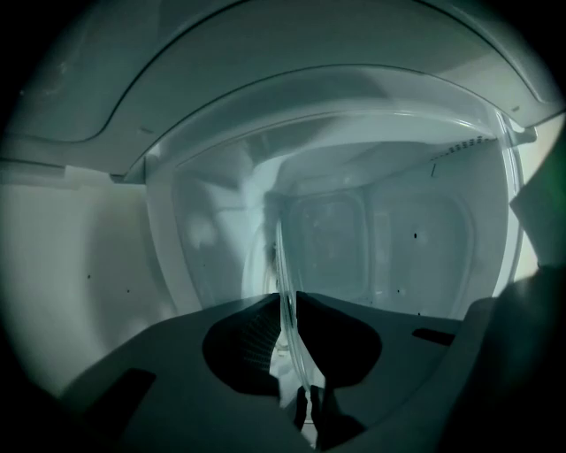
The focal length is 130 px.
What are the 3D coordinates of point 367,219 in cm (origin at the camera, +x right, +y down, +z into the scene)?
(16.8, -1.1, 25.0)

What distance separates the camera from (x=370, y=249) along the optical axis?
0.26 m

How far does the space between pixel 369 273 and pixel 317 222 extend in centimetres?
16.9

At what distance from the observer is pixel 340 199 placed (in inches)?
10.19

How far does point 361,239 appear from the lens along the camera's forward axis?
0.857 feet

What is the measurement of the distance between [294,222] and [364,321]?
239 millimetres

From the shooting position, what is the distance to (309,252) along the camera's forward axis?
0.29m

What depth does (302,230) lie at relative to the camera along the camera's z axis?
0.29 meters

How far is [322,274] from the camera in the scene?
290 millimetres

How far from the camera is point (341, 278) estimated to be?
0.926ft

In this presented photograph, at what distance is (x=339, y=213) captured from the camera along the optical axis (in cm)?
26.5

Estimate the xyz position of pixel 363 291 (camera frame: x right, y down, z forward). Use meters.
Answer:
(0.184, 0.159, 0.275)

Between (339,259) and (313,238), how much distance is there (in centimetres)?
7.5

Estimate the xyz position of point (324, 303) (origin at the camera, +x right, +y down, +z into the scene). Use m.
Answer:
(0.024, 0.048, 0.074)

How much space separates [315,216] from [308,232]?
3.7 cm

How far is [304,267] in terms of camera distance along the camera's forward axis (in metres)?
0.29

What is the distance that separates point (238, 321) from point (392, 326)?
72 mm

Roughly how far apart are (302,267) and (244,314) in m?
0.24
